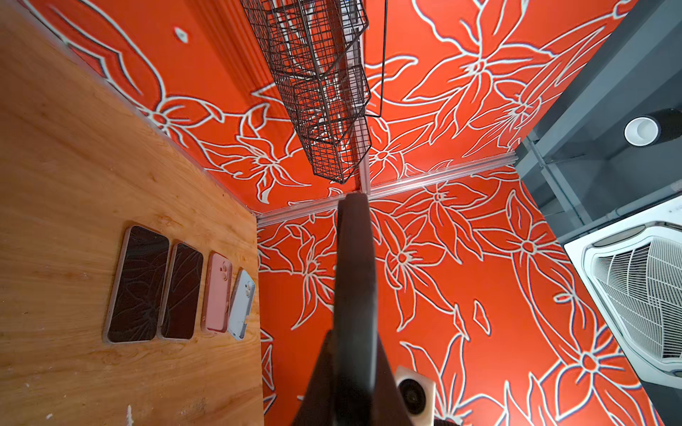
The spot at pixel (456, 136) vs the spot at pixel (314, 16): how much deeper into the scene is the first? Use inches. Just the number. 13.3
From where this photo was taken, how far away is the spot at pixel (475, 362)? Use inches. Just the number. 25.5
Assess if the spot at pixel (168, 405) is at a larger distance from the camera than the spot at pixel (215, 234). Nope
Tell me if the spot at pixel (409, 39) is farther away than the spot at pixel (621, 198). Nope
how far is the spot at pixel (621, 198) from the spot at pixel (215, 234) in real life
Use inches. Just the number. 131.1
